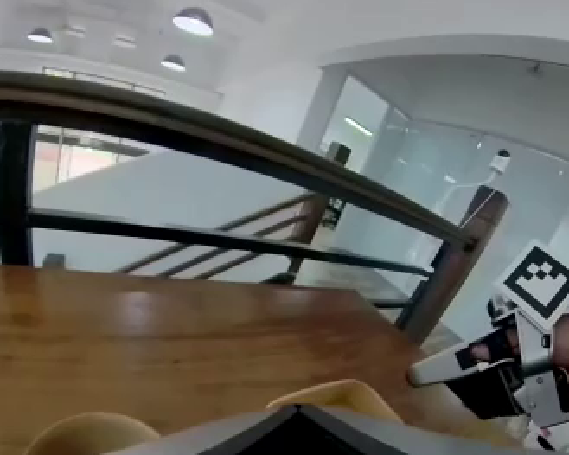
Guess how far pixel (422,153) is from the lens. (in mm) Roughly 3556 mm from the viewpoint.
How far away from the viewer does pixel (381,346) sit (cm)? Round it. Somewhere near 47 cm.
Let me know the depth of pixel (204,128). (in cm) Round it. 45 cm, roughly.
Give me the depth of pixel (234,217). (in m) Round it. I'd estimate 2.14 m.
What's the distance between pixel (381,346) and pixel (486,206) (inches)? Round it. Approximately 42 in.
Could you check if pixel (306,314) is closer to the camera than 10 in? no
